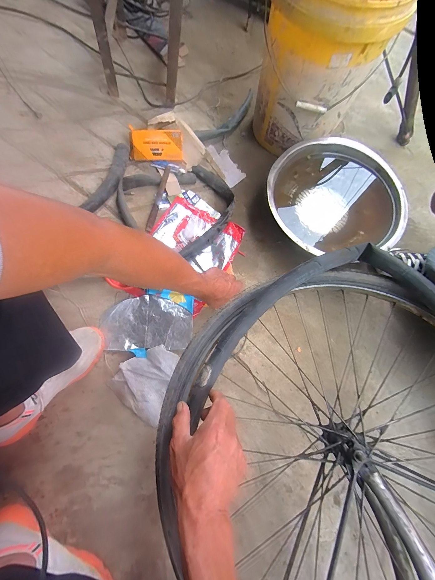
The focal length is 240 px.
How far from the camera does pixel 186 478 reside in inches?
10.79

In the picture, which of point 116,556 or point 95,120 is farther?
point 95,120

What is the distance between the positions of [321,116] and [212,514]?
0.87 m

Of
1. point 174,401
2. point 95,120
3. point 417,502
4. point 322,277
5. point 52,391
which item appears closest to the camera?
point 174,401

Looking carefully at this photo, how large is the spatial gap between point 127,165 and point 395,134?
40.11 inches

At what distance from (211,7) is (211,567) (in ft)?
5.75

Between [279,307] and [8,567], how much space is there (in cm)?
66.1

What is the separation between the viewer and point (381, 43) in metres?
0.53

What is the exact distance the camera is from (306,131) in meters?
0.70

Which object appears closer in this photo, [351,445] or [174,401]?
[351,445]

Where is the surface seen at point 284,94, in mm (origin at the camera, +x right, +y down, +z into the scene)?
(178, -516, 632)

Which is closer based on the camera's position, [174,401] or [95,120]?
[174,401]

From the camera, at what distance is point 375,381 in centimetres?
58.7

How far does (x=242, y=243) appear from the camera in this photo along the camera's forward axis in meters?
0.71

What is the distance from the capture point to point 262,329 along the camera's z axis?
0.61 metres

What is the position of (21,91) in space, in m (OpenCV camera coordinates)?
(-0.555, -0.562, 0.680)

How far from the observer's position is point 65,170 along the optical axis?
0.65 metres

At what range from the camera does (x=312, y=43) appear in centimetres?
51.7

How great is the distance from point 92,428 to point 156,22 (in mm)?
1356

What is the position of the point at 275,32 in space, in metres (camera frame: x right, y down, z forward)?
(0.137, -0.605, 0.562)

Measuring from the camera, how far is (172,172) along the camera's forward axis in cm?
69.8

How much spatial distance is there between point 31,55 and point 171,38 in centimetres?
44.3

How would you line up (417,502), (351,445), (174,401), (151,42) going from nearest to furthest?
1. (351,445)
2. (174,401)
3. (417,502)
4. (151,42)
